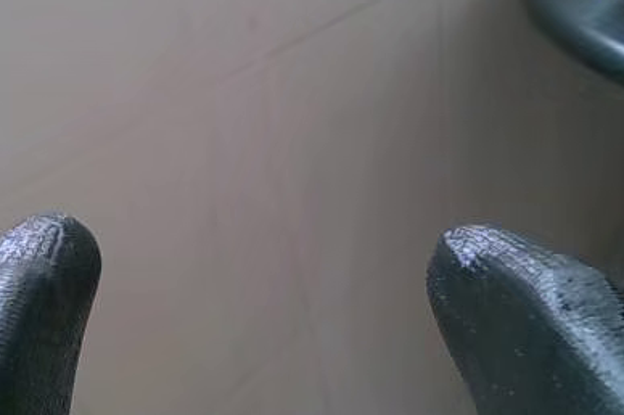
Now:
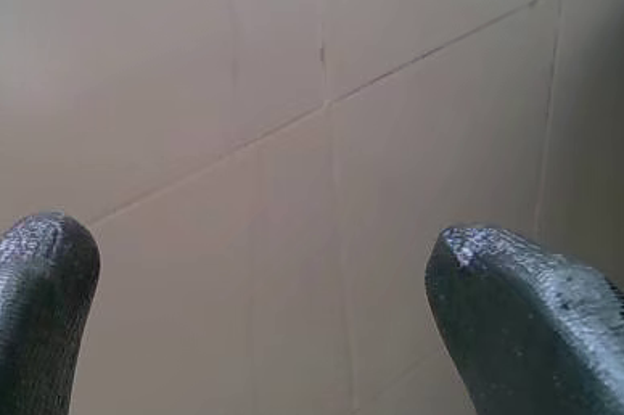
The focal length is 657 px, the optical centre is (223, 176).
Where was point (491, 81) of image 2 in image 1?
[392, 46]
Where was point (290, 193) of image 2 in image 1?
[241, 144]
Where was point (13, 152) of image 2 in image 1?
[32, 116]
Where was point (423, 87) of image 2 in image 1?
[338, 53]
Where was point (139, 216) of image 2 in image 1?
[126, 165]
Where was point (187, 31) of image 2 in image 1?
[151, 18]
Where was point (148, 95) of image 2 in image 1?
[127, 69]
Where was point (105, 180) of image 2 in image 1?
[99, 137]
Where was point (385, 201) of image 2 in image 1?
[318, 149]
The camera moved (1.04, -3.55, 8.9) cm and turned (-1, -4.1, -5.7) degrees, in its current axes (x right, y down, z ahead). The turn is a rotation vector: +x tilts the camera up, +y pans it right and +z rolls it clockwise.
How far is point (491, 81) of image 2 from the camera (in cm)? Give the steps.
In image 1: (392, 46)
Lens distortion: small
Corrected for the turn = (392, 46) rotated by (1, 4.1, 5.7) degrees = (457, 51)
Shift in x = 457 - 491 = -34 px
Pixels from centre = 457 - 223 = 234 px
Depth = (focal length * move right - pixels from centre * move ahead) / shift = (657 * 1.04 - 234 * 8.9) / (-34) = (683.28 - 2082.6) / (-34) = -1399.32 / (-34) = 41.2 cm
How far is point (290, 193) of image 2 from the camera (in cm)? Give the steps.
In image 1: (241, 144)
Lens distortion: small
Corrected for the turn = (241, 144) rotated by (1, 4.1, 5.7) degrees = (292, 137)
Shift in y = 137 - 193 = -56 px
Pixels from centre = 137 - 176 = -39 px
Depth = (focal length * move down - pixels from centre * move ahead) / shift = (657 * (-3.55) - (-39) * 8.9) / (-56) = (-2332.35 - (-347.1)) / (-56) = -1985.25 / (-56) = 35.5 cm
